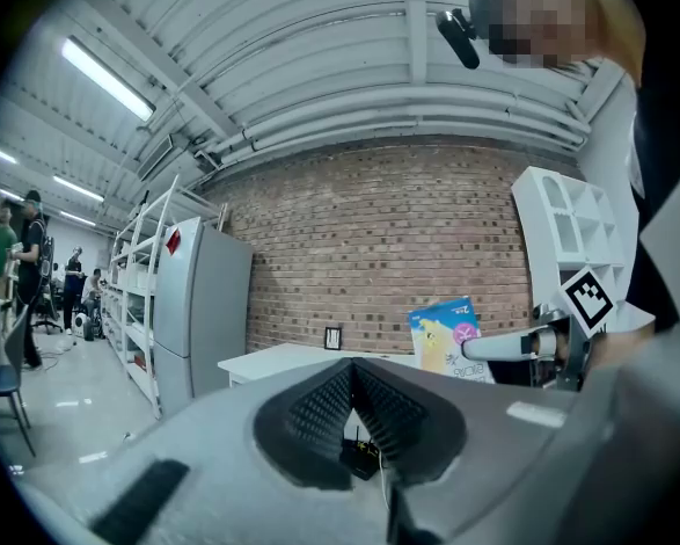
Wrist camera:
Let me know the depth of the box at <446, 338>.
Its depth is about 19.4 centimetres.
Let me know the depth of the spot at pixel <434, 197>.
Its depth is about 112.9 centimetres.
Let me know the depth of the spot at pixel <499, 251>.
Its depth is about 93.3 centimetres.
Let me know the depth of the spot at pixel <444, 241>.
Its depth is about 106.2 centimetres.
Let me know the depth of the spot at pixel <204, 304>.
Its depth is about 95.6 centimetres.
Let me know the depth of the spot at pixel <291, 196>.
Its depth is about 148.8 centimetres.
